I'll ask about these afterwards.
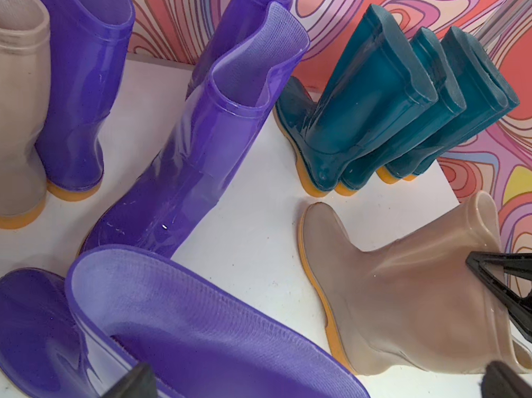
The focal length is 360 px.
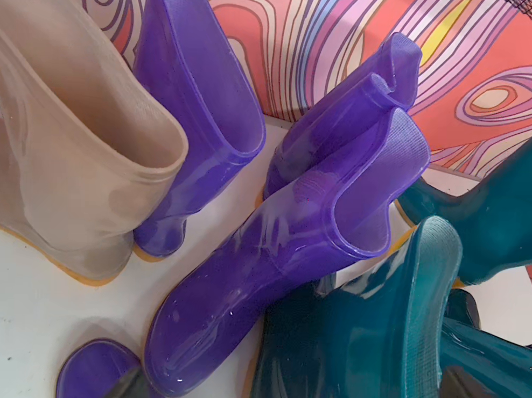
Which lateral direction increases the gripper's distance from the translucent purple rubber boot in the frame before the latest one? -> right
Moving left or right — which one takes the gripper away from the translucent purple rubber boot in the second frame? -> left
